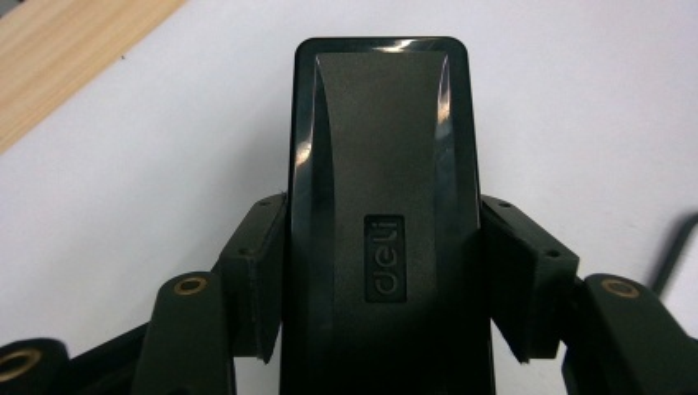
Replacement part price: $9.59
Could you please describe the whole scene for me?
A black, rounded rectangular object marked "deli" is held between the two dark jaws of a gripper. Beneath it is a plain white surface, with a strip of light wood grain in the upper left corner. Part of a blurry dark object shows at the right edge.
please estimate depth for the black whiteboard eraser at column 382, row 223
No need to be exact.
8 centimetres.
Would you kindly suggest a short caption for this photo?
Gripper holding a black deli object
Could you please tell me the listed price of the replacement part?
$9.59
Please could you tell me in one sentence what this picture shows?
It shows a dark two-jawed gripper holding a glossy-edged black object with "deli" on it over a white surface.
